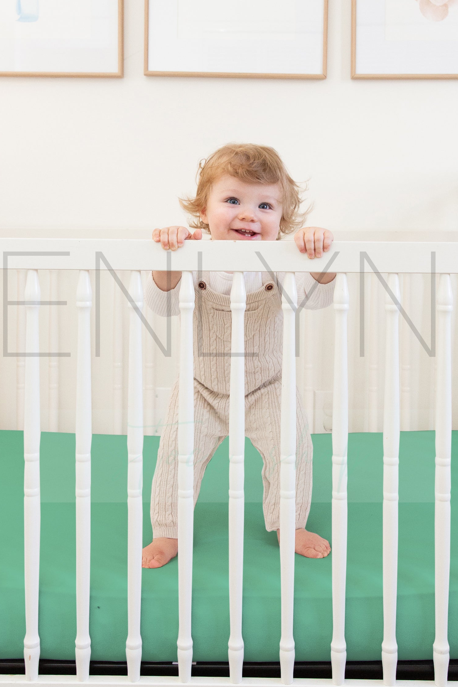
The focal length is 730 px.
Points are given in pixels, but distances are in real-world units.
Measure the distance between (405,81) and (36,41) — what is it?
85 cm

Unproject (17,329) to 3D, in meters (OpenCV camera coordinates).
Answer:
(-0.49, -0.03, 1.70)

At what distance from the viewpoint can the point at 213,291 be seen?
1.05 metres

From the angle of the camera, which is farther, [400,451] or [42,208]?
[42,208]

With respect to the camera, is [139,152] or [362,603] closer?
[362,603]

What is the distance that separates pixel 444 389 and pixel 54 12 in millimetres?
1328

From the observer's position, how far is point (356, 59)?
168 cm

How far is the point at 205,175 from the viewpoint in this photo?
3.76 ft

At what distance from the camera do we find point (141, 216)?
173 cm

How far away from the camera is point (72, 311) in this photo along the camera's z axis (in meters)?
1.65

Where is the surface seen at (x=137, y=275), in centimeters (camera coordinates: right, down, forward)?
(-11, -8, 86)

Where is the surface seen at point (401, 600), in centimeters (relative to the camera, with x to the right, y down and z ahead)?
(22, 32, 91)

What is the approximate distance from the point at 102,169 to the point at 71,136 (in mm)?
105

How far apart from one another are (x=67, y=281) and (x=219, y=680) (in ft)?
3.29

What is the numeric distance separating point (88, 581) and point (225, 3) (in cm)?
133

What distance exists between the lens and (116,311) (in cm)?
165

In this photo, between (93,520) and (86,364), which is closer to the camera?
(86,364)

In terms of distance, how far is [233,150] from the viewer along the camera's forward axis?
1117 mm

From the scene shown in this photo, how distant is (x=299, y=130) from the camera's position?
1.71 metres

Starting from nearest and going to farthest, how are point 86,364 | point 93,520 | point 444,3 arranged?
point 86,364 → point 93,520 → point 444,3

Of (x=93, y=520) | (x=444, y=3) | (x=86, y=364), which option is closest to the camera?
(x=86, y=364)

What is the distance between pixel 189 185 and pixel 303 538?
0.97 meters

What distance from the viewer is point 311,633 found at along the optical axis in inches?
35.5
